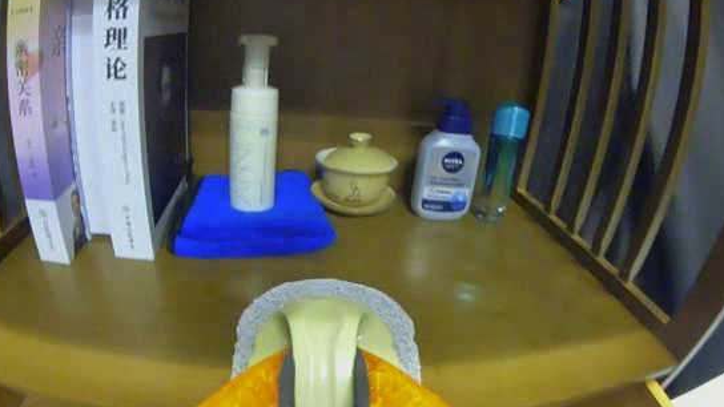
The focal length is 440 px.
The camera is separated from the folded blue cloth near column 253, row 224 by 36 cm.
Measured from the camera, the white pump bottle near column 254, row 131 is 37 cm away.
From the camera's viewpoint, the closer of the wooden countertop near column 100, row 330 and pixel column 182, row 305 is the wooden countertop near column 100, row 330.
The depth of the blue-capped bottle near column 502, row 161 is 43 cm.
